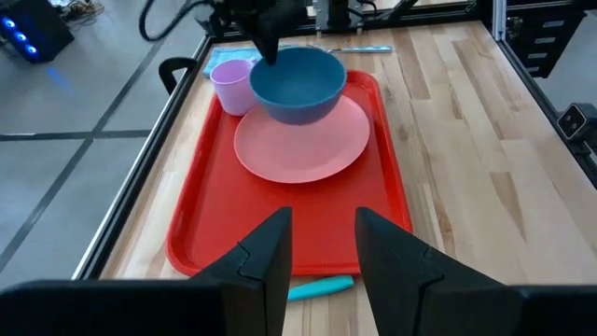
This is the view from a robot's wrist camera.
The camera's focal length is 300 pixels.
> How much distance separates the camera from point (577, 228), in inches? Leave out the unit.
15.8
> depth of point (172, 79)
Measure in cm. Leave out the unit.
76.7
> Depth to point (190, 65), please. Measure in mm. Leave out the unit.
760
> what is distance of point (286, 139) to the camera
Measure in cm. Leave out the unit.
56.3
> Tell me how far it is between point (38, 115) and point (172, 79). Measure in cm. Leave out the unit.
232.3
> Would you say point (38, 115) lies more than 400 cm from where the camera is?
No.
